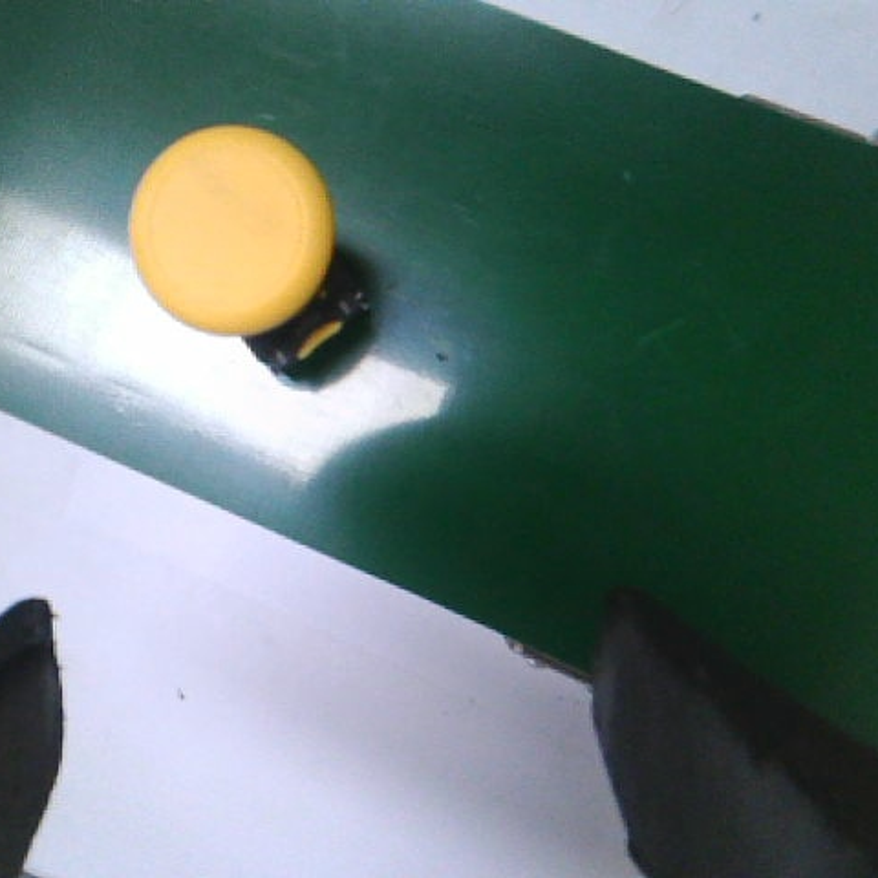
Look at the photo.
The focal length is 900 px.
Side to side, the width of the yellow button @ column 235, row 231 is about 3.8 cm.
In terms of distance to the camera, between the green belt @ column 624, row 330 and the yellow button @ column 235, row 231 the larger belongs to the green belt.
A string stretched from the green belt @ column 624, row 330 to the yellow button @ column 235, row 231 would measure 11.5 cm.
